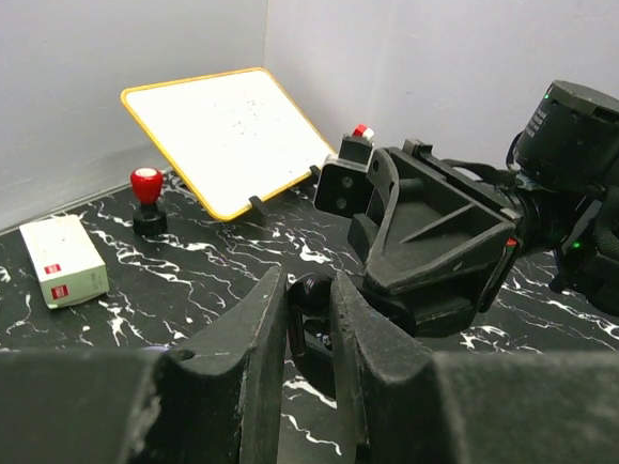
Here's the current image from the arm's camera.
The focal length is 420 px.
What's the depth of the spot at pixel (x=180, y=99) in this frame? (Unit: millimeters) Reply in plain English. From the viewpoint of this photo, the spot at pixel (x=180, y=99) is 565 millimeters away.
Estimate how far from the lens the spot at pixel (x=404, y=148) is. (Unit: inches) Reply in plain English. The estimated depth of the spot at pixel (x=404, y=148) from the camera is 10.5 inches.
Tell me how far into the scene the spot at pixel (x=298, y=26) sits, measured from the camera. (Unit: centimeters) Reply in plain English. The spot at pixel (x=298, y=26) appears at a camera distance of 72.1 centimeters.
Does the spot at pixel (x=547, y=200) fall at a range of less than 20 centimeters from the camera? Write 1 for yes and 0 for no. 0
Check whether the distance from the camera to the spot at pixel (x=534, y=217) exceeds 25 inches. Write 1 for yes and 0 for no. 0
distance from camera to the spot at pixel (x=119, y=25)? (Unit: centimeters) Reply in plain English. Seen from the camera, the spot at pixel (x=119, y=25) lies at a depth of 54.2 centimeters.
